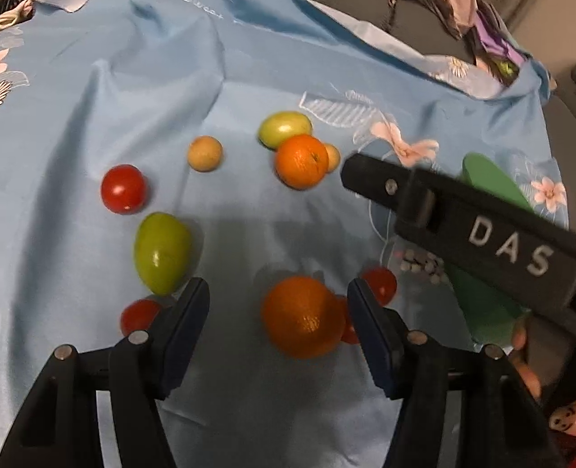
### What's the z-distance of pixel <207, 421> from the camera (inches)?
Around 4.5 in

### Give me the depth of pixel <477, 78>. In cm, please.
Around 45.1 cm

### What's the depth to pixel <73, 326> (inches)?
Around 4.3 in

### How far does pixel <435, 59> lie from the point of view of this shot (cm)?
Around 43.0 cm

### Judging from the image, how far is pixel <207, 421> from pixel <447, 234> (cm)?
Around 13.6 cm

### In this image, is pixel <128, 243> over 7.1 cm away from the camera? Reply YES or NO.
YES

